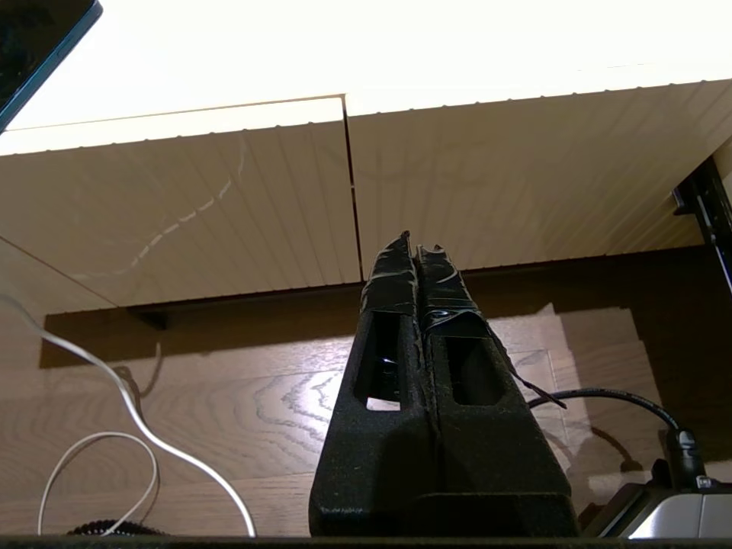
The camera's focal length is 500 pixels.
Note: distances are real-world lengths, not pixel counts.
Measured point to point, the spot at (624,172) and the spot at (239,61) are 32 centimeters apart.
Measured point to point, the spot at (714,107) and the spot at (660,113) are 4 centimeters apart.
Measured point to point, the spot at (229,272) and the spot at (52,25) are 27 centimeters apart.
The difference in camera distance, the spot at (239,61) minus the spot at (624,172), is -9 centimeters.
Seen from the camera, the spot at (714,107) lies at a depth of 36 centimeters.
